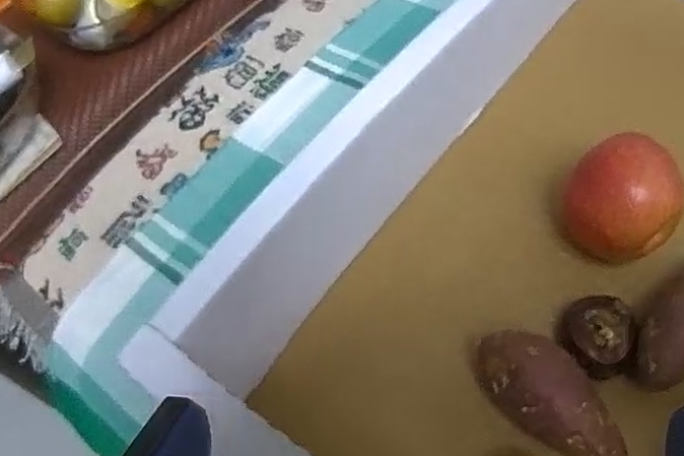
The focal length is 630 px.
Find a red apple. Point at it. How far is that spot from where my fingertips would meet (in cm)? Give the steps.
Where the fingertips would meet: at (432, 397), depth ~ 13.1 cm
Red apple: at (624, 188), depth ~ 30.1 cm
Forward = object depth - fingertip depth = 30.1 - 13.1 = 17.0 cm
Right of the fingertips ~ 9.5 cm
Down from the fingertips ~ -5.8 cm
Distance = sqrt(forward**2 + right**2 + down**2) = sqrt(17.0**2 + 9.5**2 + (-5.8)**2) = 20.3 cm
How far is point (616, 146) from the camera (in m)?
0.308
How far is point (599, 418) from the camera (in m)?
0.268
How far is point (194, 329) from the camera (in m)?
0.224
